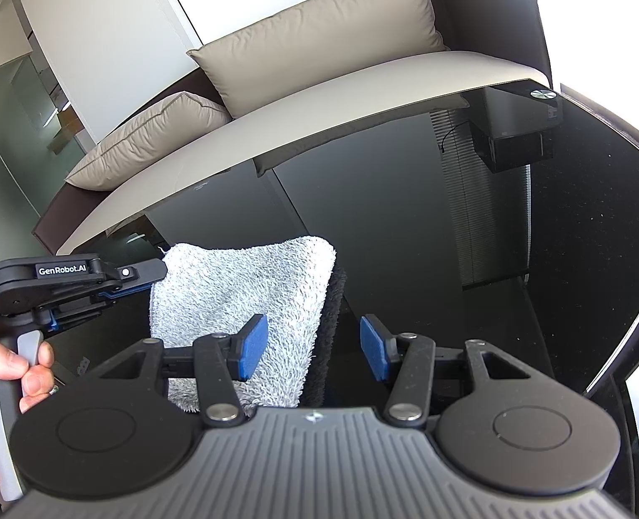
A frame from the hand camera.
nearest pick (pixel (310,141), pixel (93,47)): pixel (310,141)
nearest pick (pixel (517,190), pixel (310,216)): pixel (517,190)
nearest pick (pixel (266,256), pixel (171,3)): pixel (266,256)
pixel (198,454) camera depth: 4.5 cm
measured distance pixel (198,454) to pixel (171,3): 175.0 cm
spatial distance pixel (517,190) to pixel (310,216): 18.7 cm
